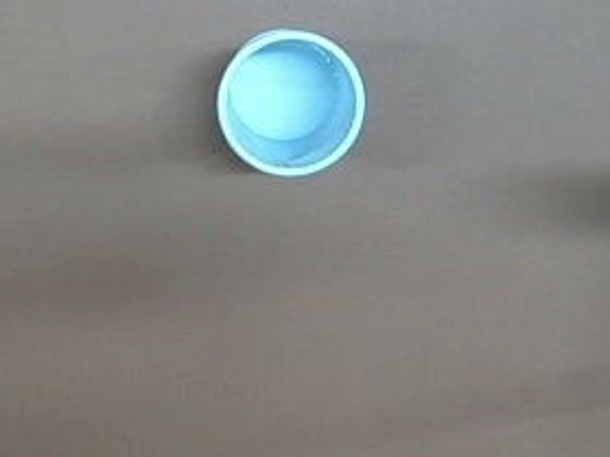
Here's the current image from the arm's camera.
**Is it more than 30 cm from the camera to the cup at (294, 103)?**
Yes

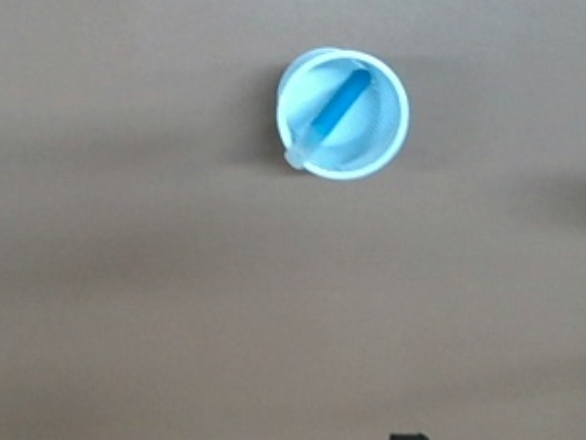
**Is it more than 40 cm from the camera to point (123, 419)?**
Yes

